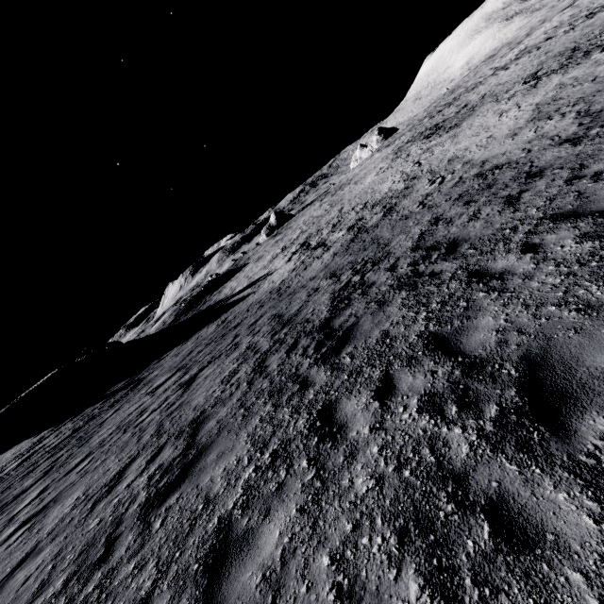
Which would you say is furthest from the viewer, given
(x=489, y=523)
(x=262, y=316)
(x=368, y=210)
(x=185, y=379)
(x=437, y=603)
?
(x=368, y=210)

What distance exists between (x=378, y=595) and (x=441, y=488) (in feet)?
3.30

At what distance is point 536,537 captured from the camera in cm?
217

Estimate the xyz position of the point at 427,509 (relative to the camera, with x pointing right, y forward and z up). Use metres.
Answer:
(1.14, 2.75, -1.88)

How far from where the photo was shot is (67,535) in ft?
19.9

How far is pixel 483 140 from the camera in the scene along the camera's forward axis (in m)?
17.8

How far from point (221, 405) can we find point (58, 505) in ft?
16.2

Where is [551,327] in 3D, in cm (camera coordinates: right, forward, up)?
(315, 381, -33)

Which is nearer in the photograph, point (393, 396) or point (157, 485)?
point (393, 396)

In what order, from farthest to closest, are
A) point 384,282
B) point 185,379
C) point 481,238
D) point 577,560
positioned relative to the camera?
1. point 185,379
2. point 384,282
3. point 481,238
4. point 577,560

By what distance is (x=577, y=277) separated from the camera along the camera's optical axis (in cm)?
436

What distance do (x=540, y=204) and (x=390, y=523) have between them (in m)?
7.94

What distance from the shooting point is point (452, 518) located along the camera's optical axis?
8.43 ft

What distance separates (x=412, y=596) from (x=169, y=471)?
5.31m

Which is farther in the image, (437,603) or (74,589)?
(74,589)

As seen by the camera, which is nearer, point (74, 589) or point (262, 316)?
point (74, 589)

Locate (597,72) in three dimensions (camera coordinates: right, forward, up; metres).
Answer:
(13.81, 14.09, 10.72)

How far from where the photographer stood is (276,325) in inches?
457

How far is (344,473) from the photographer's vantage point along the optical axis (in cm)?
362

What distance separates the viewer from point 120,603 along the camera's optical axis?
149 inches

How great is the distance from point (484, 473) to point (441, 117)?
177ft

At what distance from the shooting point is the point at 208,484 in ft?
16.3

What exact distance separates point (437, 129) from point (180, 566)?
4361cm
